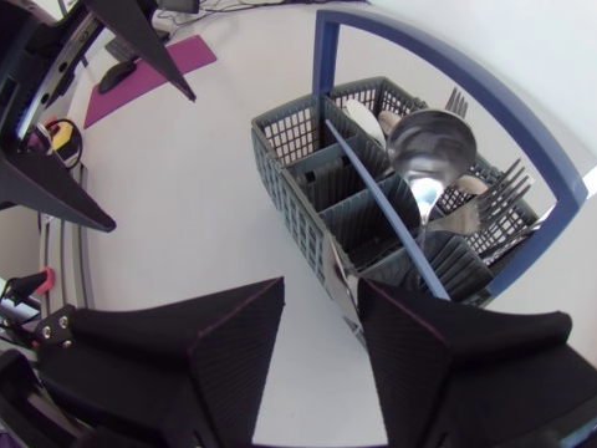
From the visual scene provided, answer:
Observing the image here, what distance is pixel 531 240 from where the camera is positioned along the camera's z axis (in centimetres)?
9.9

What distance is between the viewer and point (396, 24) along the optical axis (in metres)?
0.121

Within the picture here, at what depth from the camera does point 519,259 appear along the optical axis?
0.111 meters

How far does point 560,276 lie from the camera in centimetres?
23.9

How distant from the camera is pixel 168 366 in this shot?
0.118 feet

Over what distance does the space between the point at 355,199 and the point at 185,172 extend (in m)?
0.271

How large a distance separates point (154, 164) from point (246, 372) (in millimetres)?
404

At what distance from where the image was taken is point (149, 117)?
0.455 metres

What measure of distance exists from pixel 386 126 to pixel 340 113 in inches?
1.65

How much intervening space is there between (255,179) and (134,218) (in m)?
0.177

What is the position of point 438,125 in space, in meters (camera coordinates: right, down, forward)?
(0.058, -0.041, 0.103)

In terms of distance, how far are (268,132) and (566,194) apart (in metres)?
0.234

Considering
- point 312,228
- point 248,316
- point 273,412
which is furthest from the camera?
point 273,412

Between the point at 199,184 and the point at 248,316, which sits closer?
the point at 248,316

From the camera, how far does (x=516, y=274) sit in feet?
0.379

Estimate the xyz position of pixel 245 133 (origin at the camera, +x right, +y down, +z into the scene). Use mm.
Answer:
(-80, -132, 399)

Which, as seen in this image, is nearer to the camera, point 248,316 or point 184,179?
point 248,316

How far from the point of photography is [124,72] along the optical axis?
0.557 m

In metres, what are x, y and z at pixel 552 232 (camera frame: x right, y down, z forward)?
(0.108, 0.005, 0.085)

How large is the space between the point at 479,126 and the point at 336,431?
47.3cm

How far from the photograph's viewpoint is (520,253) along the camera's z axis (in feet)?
0.357

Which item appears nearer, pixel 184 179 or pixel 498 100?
pixel 498 100

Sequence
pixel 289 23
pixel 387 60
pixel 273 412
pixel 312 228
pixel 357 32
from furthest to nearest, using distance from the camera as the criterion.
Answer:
1. pixel 289 23
2. pixel 357 32
3. pixel 387 60
4. pixel 273 412
5. pixel 312 228
